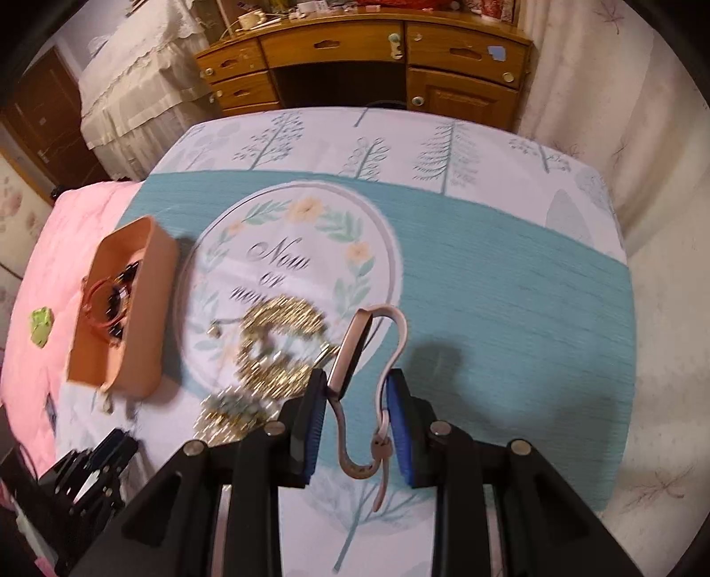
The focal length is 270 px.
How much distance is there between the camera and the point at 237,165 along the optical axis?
27.3 centimetres

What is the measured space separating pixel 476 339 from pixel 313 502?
0.516 feet

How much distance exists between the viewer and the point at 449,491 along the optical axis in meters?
0.048

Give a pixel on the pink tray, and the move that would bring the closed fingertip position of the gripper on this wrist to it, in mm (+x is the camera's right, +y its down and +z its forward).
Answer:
(133, 311), offset (-184, -32, 40)

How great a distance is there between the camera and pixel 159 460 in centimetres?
16.3

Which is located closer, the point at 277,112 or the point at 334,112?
the point at 334,112

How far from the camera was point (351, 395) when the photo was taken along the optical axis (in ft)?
0.558

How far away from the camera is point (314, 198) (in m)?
0.233

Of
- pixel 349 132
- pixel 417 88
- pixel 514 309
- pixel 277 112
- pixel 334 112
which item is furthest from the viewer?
pixel 417 88

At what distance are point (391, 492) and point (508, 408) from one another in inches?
3.74

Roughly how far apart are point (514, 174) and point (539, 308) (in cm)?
14.6

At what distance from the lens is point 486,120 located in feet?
2.080

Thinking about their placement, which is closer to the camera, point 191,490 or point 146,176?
point 191,490

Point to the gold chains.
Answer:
(280, 346)

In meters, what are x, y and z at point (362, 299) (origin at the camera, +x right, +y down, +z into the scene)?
(0.004, -0.004, 0.192)

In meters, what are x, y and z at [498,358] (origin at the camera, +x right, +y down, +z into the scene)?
(0.097, 0.036, 0.165)

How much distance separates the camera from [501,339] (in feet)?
0.554

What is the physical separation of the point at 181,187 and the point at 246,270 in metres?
0.200

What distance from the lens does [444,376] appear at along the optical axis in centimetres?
16.7
